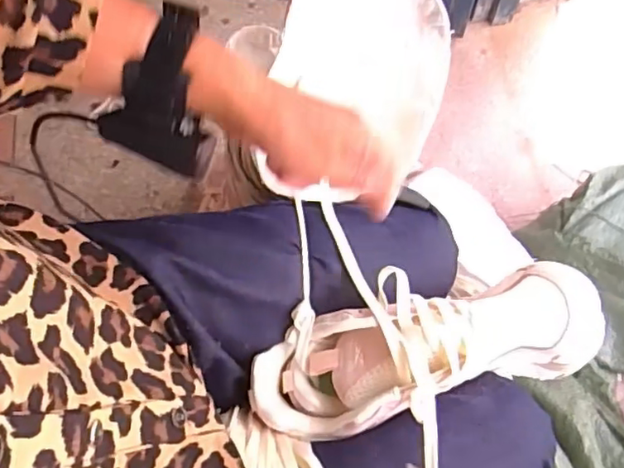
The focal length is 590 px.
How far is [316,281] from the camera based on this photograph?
0.441 metres

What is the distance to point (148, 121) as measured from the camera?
36.6cm

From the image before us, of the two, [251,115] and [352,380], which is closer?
[251,115]

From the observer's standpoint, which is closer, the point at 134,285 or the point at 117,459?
the point at 117,459

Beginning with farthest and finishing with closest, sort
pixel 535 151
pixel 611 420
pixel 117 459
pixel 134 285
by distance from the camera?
pixel 535 151
pixel 611 420
pixel 134 285
pixel 117 459

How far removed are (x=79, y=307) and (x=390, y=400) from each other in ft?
0.702

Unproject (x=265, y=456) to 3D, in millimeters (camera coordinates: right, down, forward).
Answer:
(-33, 156, 416)

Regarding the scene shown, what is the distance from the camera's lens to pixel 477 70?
105.0 cm

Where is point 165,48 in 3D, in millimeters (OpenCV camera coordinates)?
(-79, -100, 315)

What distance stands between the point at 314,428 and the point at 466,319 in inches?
5.50

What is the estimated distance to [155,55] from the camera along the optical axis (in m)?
0.316

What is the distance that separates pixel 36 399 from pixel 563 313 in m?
0.326

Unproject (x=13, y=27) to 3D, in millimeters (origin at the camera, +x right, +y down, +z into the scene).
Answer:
(-150, -104, 293)

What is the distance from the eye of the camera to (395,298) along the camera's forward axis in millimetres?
435

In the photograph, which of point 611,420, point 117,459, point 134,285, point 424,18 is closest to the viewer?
point 117,459

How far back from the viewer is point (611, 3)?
1186 millimetres

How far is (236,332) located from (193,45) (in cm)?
21.4

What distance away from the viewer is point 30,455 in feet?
0.732

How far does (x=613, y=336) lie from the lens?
698 millimetres

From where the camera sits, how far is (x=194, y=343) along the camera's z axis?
42.1 cm

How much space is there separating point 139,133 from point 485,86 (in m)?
0.810

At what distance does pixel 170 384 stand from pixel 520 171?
77.5 centimetres

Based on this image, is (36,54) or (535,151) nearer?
(36,54)
